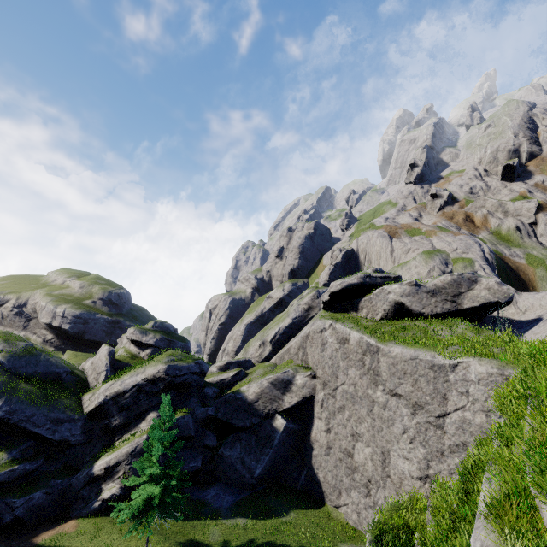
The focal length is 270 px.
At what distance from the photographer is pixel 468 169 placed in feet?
251

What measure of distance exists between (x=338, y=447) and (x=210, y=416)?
13.2 m

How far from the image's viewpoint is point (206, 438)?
94.1 feet

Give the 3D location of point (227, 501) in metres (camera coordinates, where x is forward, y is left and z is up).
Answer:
(26.62, 4.45, -22.17)

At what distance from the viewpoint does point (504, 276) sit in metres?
42.9

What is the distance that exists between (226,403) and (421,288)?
81.1 ft

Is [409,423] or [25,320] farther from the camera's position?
[25,320]

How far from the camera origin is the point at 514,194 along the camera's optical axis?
201ft

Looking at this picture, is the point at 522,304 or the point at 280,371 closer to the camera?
the point at 280,371

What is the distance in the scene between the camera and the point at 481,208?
195ft

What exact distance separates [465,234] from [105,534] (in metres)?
62.1

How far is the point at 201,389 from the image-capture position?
96.6 feet

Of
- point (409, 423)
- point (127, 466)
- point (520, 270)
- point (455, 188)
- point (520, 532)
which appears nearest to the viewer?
point (520, 532)

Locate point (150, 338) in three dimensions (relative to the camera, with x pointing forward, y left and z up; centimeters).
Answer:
(3638, 1631, -870)

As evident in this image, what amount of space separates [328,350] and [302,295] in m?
22.1

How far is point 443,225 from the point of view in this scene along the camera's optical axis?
5762cm

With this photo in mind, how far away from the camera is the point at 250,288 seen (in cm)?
7606

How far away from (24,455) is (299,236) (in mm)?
65915

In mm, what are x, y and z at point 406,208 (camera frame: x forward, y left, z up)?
(74125, -36020, 17721)

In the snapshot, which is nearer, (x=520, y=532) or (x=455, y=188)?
(x=520, y=532)

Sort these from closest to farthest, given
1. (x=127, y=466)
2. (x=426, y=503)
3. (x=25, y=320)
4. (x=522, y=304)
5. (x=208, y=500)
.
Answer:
(x=426, y=503) < (x=127, y=466) < (x=208, y=500) < (x=522, y=304) < (x=25, y=320)

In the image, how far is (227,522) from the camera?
23.5 m

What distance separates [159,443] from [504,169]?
86.8 metres
